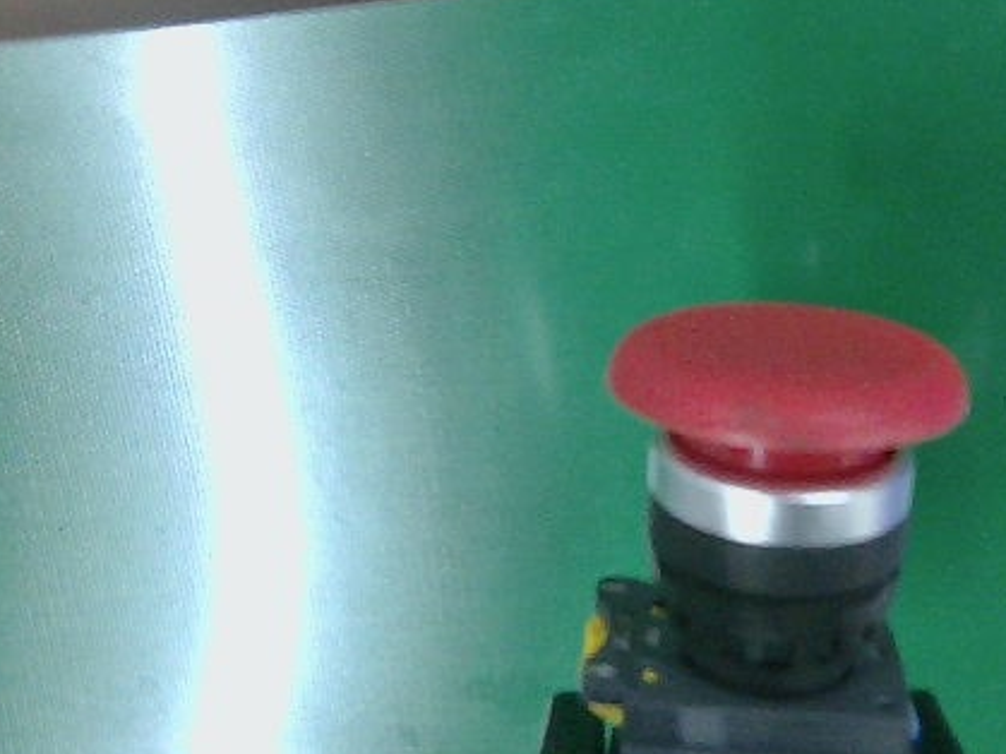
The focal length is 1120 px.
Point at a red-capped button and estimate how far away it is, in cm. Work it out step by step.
Location: (762, 387)
Opposite edges: (613, 391), (968, 391)
Size in the image = 968 - 613 = 355 px
True size: about 4.1 cm
Distance from the camera = focal length * true size / size in the image = 1120 * 4.1 / 355 = 12.9 cm
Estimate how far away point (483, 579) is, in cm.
20.3
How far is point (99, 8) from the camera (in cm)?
24.8
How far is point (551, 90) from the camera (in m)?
0.178
